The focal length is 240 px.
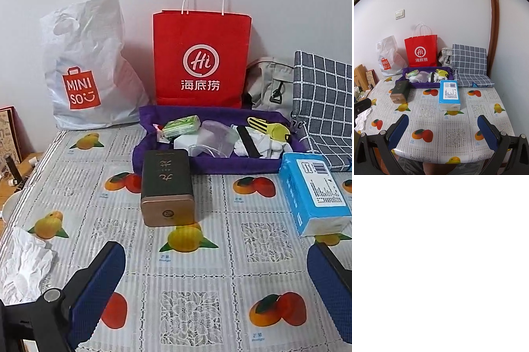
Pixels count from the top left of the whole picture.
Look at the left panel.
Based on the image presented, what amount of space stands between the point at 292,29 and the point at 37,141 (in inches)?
37.87

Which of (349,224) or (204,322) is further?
(349,224)

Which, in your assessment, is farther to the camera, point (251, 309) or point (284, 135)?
point (284, 135)

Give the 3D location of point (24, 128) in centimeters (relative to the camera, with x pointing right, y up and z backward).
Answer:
(-59.0, 18.0, -79.2)

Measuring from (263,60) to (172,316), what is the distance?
60.3 cm

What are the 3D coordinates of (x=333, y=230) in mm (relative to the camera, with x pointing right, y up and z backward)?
(267, -96, -347)

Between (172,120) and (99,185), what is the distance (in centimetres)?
25.3

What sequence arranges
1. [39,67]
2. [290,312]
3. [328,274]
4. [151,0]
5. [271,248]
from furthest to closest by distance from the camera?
[39,67]
[151,0]
[271,248]
[290,312]
[328,274]

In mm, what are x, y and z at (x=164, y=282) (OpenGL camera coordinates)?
(-20, -148, -319)

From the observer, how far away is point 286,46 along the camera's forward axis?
0.60 m

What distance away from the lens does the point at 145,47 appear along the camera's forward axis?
622 mm

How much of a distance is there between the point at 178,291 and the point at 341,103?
0.60 m

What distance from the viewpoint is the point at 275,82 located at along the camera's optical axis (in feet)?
1.87

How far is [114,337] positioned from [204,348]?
0.12 m

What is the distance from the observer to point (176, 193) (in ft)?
1.17

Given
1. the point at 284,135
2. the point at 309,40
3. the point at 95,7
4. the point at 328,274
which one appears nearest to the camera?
the point at 328,274

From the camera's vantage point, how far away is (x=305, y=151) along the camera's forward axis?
464mm

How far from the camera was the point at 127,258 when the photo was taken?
0.35 meters

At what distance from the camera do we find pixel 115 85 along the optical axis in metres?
0.50

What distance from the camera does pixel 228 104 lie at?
0.61 metres

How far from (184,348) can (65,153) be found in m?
0.47

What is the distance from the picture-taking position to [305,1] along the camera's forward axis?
19.23 inches

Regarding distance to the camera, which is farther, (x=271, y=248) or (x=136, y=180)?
(x=136, y=180)
